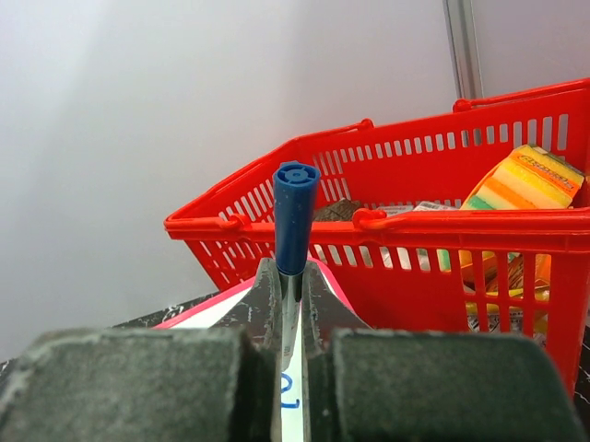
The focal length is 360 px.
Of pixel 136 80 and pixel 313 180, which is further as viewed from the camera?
pixel 136 80

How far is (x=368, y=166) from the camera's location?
23.08 inches

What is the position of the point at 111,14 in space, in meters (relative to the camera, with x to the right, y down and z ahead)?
(-0.289, -0.325, 0.550)

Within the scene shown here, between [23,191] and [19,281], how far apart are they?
0.194 metres

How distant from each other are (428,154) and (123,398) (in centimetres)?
54.5

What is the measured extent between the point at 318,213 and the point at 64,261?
1.685 feet

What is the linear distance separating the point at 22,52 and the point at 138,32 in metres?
0.182

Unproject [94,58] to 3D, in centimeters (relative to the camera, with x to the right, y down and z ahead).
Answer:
(-32.6, -26.6, 57.0)

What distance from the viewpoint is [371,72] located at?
61.6cm

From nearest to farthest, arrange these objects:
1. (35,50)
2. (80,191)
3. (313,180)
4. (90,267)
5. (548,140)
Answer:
(313,180), (548,140), (35,50), (80,191), (90,267)

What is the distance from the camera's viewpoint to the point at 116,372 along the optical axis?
3.2cm

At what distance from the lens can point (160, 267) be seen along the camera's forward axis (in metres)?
0.726

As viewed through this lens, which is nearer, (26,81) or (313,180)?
(313,180)

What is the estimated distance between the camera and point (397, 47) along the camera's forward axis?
0.604 meters

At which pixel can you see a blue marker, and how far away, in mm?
(295,216), 103 mm

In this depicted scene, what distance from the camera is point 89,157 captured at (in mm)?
628

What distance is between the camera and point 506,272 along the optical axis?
241mm

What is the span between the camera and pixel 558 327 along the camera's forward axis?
0.808ft
